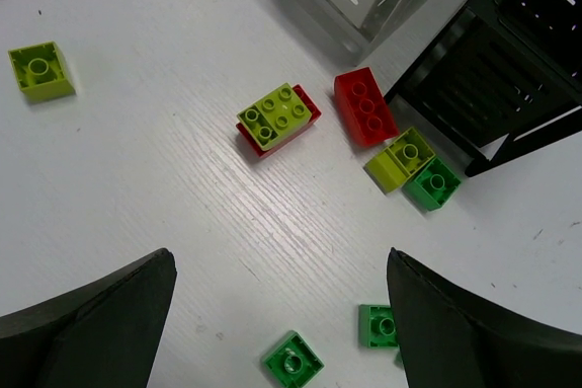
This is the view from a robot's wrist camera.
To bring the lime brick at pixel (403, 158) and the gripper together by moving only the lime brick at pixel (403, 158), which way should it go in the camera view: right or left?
Left
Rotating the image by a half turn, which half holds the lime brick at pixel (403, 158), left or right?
Left
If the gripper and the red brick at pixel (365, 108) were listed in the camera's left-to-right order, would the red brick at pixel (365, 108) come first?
No
